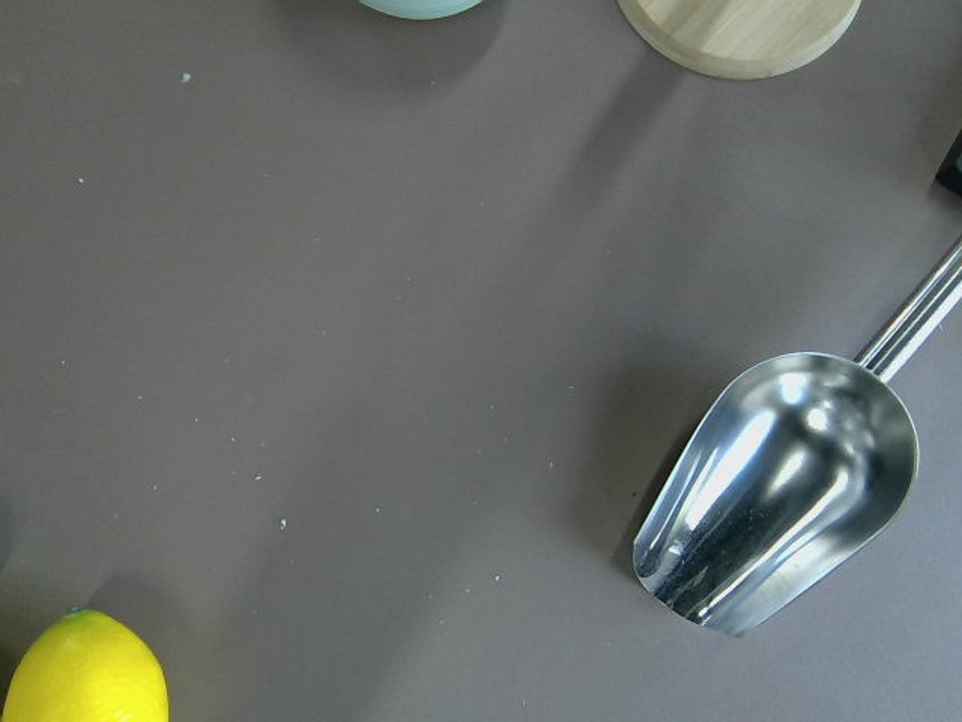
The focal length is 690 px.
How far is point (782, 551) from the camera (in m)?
0.340
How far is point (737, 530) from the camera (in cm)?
34.7
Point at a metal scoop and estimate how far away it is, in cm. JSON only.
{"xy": [800, 465], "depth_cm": 34.8}
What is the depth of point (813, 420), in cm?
34.6
